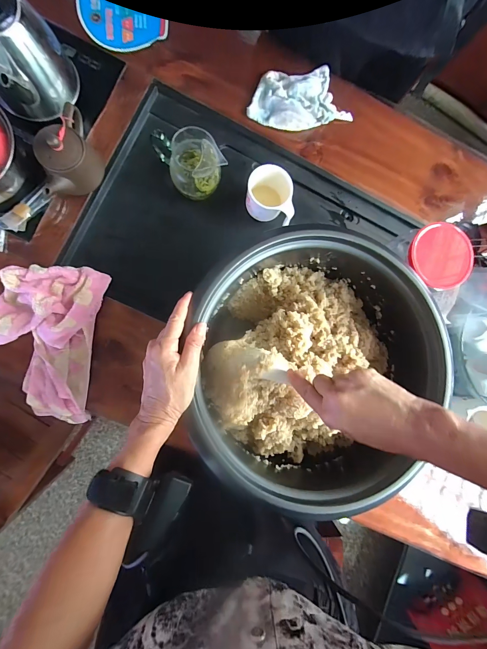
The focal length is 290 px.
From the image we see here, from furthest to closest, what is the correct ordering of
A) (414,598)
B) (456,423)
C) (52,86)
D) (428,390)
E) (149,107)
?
(414,598), (149,107), (52,86), (428,390), (456,423)

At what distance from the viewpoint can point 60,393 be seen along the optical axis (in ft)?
1.50

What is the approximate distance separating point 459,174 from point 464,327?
32.1 cm

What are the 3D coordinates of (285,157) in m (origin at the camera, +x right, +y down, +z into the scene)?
(0.078, -0.312, 0.539)

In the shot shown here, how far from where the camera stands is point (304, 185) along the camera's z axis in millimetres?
559

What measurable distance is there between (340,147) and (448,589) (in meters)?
1.39

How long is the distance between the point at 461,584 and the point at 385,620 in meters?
0.28

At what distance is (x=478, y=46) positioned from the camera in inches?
43.61

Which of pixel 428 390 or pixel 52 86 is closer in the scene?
pixel 428 390

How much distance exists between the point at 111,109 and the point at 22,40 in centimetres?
13.2

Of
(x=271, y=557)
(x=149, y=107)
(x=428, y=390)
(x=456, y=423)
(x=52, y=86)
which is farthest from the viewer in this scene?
(x=149, y=107)

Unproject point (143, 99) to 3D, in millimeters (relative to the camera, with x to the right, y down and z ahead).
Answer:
(-179, -401, 512)

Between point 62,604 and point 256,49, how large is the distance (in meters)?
0.82

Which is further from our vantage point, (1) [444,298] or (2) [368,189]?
(2) [368,189]

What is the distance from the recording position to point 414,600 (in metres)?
1.00

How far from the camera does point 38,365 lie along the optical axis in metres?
0.46

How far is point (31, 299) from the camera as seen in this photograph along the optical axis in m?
0.45

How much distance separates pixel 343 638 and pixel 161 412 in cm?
23.4

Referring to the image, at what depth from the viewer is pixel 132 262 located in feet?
1.71

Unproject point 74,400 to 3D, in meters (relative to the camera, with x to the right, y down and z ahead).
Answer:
(-0.276, 0.124, 0.470)

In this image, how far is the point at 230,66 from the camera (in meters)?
0.53

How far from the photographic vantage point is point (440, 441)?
0.794 feet

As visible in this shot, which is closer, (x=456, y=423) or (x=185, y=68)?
(x=456, y=423)
